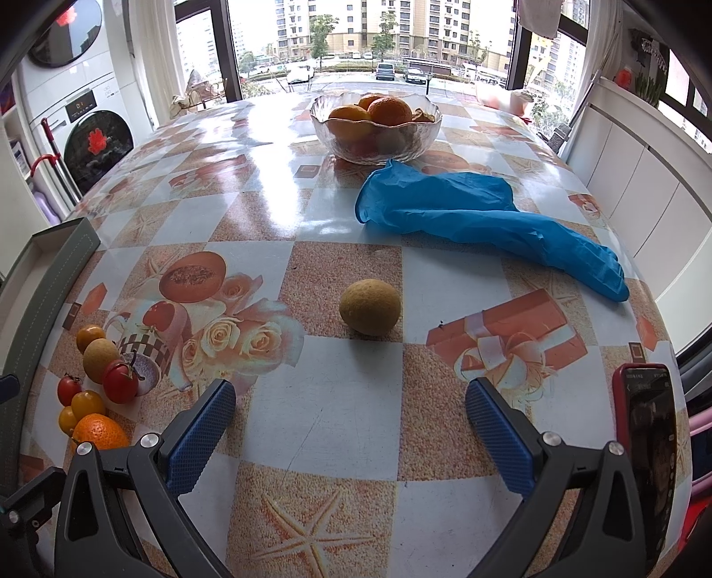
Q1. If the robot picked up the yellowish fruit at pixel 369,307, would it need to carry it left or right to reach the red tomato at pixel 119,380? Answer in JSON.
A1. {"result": "left"}

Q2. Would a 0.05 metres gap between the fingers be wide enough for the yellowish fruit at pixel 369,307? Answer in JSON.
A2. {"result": true}

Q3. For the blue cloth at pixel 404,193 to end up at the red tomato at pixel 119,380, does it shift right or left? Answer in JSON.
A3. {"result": "left"}

